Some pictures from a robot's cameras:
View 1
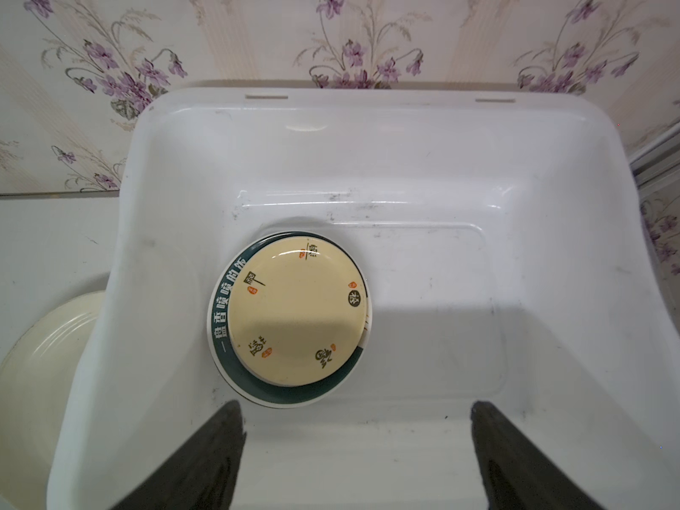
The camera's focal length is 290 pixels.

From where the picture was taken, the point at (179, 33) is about 10.2 inches away.
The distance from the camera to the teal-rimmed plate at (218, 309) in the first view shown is 13.0 inches.
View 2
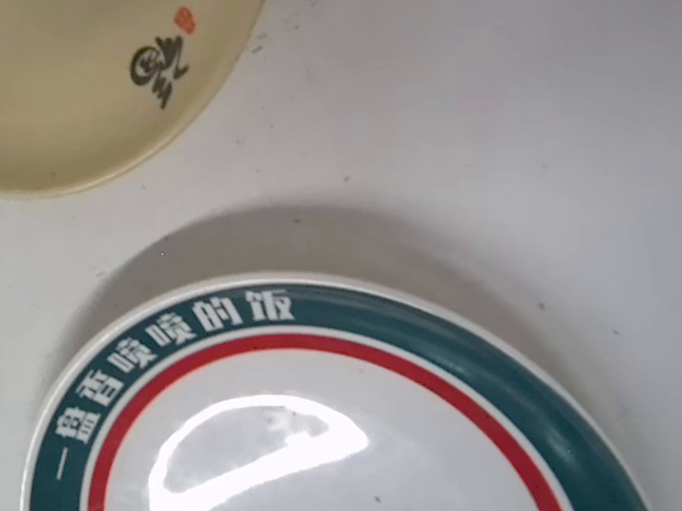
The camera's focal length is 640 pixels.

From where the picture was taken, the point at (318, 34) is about 6.8 inches away.
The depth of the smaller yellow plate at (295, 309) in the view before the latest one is 13.2 inches.
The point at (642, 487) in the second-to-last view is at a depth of 7.5 inches.
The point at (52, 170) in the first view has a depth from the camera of 15.4 inches.
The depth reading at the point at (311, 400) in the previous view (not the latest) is 11.6 inches.
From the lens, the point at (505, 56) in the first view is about 10.7 inches away.
